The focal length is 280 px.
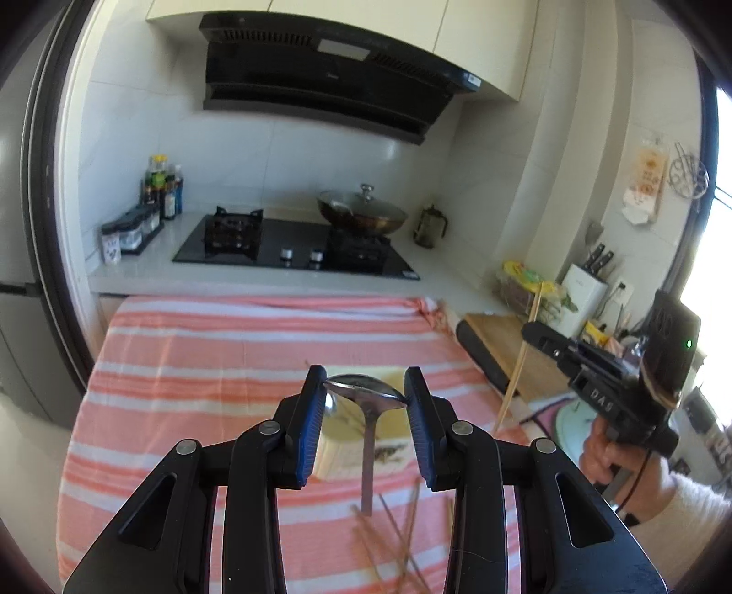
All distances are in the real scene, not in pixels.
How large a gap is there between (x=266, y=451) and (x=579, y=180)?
112.3 centimetres

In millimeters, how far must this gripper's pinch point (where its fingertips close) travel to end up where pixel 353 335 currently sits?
536

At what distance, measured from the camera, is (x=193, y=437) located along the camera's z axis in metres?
0.341

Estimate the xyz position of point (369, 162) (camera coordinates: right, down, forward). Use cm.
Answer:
(2.7, -59.9, 110.4)

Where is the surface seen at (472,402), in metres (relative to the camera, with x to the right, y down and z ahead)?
(0.236, 0.217, 0.555)

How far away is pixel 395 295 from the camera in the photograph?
2.538 feet

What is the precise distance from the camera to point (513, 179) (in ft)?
2.656

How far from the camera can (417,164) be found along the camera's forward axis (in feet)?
3.798

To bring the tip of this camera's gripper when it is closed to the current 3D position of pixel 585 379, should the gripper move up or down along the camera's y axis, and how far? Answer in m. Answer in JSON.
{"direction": "down", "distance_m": 0.021}

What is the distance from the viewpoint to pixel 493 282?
98.2cm

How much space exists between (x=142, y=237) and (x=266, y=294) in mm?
474

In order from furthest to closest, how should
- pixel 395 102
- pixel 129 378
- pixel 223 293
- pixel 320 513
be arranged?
pixel 395 102
pixel 223 293
pixel 129 378
pixel 320 513

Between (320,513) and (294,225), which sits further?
(294,225)

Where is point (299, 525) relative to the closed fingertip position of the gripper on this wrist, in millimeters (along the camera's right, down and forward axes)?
(-85, 264, 153)

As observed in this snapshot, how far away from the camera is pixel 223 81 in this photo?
0.644m

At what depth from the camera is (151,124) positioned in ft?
2.121

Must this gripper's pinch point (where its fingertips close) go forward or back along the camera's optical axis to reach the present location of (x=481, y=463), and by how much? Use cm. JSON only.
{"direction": "back", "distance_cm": 6.8}

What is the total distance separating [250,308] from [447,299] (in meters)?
0.565

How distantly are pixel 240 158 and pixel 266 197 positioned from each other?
0.673 ft

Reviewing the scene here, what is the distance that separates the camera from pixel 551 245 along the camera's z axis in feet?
2.816

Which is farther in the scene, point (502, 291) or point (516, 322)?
point (502, 291)

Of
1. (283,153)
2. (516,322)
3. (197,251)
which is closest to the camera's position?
(197,251)

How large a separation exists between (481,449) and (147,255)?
2.871 ft

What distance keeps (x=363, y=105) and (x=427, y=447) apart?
108.6 centimetres

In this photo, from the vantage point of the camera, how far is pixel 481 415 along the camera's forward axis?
0.523 m

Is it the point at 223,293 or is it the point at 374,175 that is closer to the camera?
the point at 223,293

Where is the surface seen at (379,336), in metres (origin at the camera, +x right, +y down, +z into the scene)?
(0.040, 0.084, 0.686)
